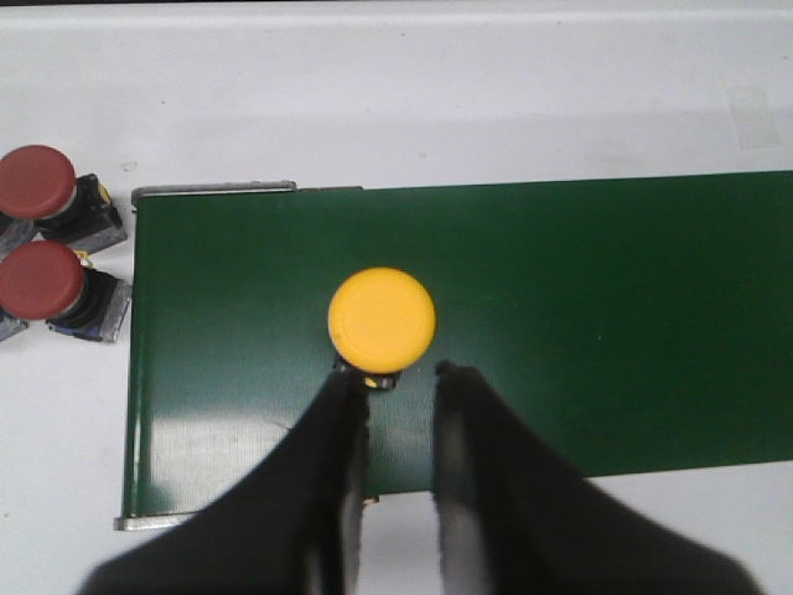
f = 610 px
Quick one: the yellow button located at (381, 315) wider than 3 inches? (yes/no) No.
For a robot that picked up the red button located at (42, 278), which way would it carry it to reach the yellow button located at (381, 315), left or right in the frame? Right.
